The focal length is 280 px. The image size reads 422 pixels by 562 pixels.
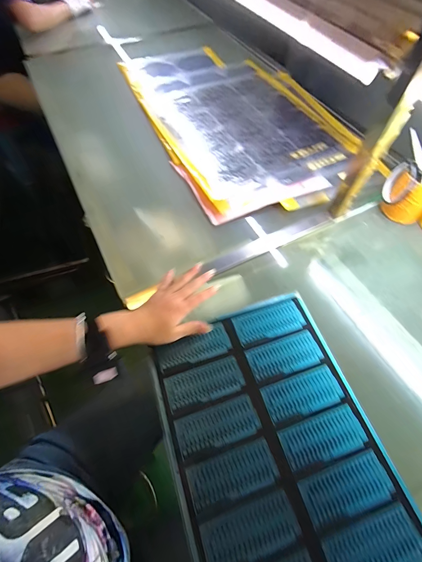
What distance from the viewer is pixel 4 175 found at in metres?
1.434

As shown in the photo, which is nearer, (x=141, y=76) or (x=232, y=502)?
(x=232, y=502)

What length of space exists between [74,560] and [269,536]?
0.267 meters

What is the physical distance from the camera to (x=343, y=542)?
1.160 feet

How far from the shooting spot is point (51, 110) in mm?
1008

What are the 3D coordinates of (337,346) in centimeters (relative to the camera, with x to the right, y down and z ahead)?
(23.0, 11.9, 50.6)

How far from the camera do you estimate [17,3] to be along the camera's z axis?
3.290 feet

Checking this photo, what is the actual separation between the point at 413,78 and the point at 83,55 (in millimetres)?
1076

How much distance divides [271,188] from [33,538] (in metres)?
0.664

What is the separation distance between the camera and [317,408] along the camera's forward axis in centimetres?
43.1

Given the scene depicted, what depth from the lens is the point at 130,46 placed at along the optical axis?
105.3 centimetres

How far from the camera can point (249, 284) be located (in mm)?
556

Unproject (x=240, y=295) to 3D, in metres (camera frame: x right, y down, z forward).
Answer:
(0.058, 0.028, 0.543)

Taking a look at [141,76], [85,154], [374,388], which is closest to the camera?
[374,388]

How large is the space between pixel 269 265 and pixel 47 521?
485 mm

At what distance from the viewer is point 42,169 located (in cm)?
140.9

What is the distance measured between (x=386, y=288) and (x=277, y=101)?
686 mm

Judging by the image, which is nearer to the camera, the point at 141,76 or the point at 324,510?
the point at 324,510

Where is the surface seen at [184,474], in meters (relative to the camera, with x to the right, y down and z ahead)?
(-0.037, 0.269, 0.387)

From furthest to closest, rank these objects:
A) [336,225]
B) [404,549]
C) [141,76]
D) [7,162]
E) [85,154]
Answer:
[7,162] → [141,76] → [85,154] → [336,225] → [404,549]

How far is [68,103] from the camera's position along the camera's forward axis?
101.7cm

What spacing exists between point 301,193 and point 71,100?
94.1 centimetres

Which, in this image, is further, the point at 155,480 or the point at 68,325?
the point at 155,480
